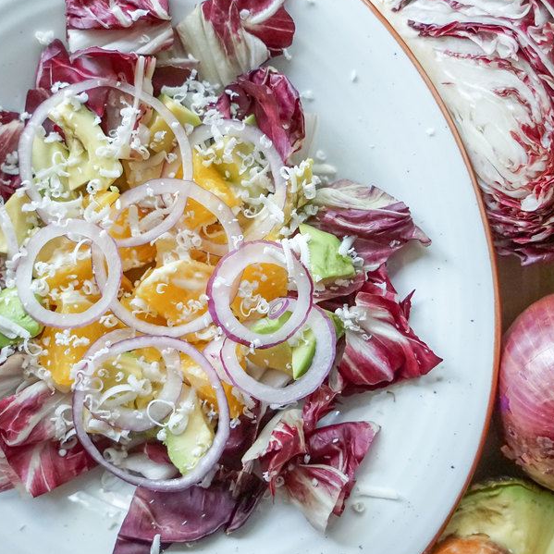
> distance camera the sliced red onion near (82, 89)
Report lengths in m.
The picture puts the sliced red onion near (82, 89) at a depth of 0.416 meters.
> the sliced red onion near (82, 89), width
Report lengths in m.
The sliced red onion near (82, 89) is approximately 0.061 meters in width.
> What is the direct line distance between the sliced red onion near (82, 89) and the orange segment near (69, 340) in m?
The distance from the sliced red onion near (82, 89) to the orange segment near (69, 340) is 0.095 meters.
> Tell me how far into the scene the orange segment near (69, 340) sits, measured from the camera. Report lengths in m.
The picture puts the orange segment near (69, 340) at a depth of 0.415 meters.
